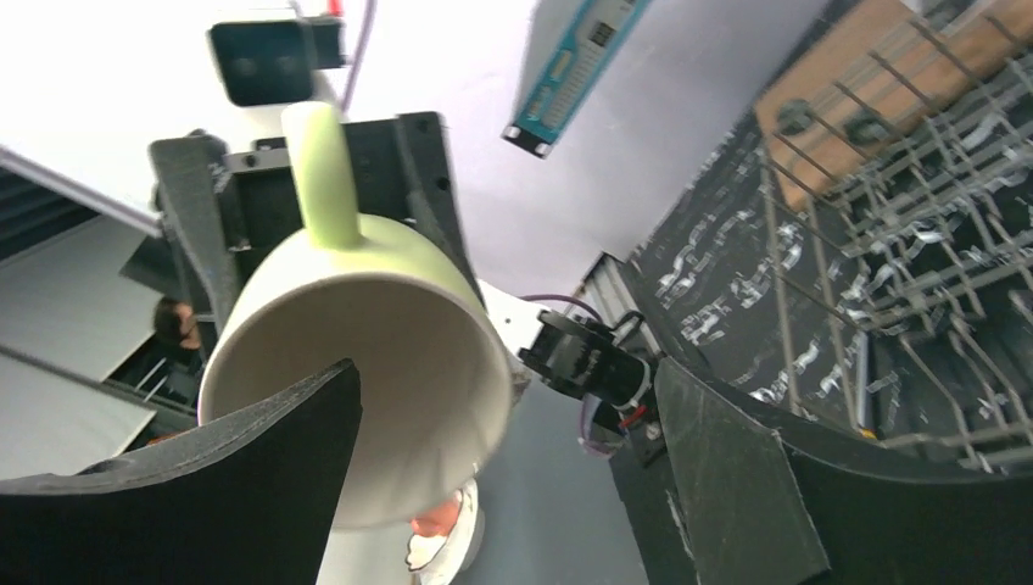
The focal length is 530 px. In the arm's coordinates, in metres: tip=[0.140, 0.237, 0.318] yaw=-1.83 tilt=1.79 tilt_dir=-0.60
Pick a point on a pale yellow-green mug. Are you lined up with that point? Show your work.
Pale yellow-green mug: pixel (392, 326)
Spot straight below the gripper: (489, 360)
Offset right in the image ≈ -0.023 m
Offset up in the image ≈ 0.028 m
Image right, in the arm's axes = (cos(yaw), sin(yaw)) = (cos(-1.83), sin(-1.83)) = (-0.256, -0.967)
Image up, in the arm's axes = (-sin(yaw), cos(yaw)) = (0.967, -0.256)
Move = offset right · image right + offset up · image up = -0.023 · (-0.256, -0.967) + 0.028 · (0.967, -0.256) = (0.033, 0.015) m
Target = tip + move = (0.140, 0.237) + (0.033, 0.015) = (0.173, 0.252) m
Length of the move = √(0.033² + 0.015²) = 0.036 m
Lined up (within 0.02 m)? 0.036 ≥ 0.02, so no
